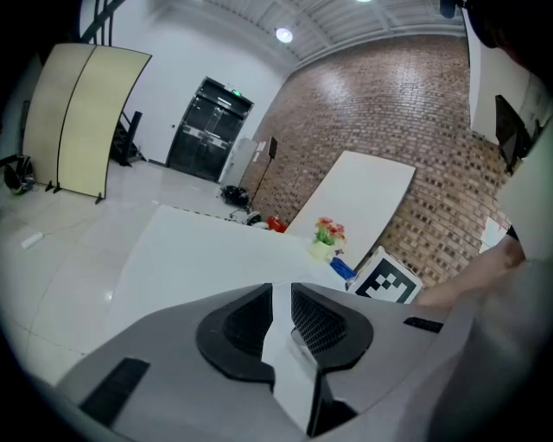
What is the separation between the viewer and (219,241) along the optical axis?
1.231ft

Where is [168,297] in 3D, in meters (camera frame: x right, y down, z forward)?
(-0.183, 0.129, 0.157)

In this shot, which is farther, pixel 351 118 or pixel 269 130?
pixel 269 130

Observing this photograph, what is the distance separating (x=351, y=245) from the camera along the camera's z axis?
1.045 metres

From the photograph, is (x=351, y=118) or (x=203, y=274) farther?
(x=351, y=118)

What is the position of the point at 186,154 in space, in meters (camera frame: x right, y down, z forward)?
(-3.143, -2.212, 3.605)

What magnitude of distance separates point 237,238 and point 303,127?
107.76 inches

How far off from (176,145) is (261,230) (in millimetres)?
4936

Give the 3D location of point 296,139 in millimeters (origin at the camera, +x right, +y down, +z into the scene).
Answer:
(357, -1606, 2369)

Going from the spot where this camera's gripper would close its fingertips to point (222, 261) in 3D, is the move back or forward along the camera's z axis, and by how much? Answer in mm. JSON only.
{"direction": "forward", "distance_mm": 198}

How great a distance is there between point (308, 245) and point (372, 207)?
2.684 feet

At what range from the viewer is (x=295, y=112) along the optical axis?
8.695 ft

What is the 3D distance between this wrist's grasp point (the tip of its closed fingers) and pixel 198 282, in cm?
21.1

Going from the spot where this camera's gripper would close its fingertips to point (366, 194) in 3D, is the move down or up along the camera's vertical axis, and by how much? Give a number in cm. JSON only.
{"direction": "up", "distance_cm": 29.1}

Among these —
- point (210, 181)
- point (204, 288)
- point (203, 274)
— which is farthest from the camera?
point (210, 181)

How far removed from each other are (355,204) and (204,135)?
4.920 metres

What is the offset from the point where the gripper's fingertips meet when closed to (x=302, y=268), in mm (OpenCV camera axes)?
(80, 127, 348)

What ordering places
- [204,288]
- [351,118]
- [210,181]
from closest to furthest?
[204,288], [351,118], [210,181]

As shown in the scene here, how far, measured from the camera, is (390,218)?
0.901 m

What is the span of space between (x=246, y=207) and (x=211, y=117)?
3.450 metres

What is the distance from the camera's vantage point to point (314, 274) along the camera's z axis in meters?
0.450

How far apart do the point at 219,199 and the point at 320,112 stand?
2975mm

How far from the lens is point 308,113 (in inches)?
89.37

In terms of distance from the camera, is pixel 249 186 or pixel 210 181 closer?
pixel 249 186

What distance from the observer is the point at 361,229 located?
1.037m

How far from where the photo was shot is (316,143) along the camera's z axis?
76.71 inches

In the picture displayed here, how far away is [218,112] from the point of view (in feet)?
11.324
